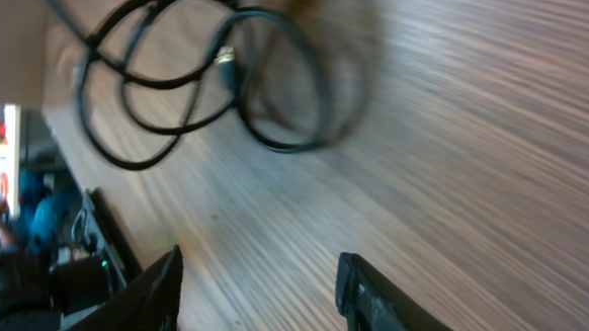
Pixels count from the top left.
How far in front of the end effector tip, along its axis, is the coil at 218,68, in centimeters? 20.9cm
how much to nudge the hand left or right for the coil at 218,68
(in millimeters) 40mm to the left
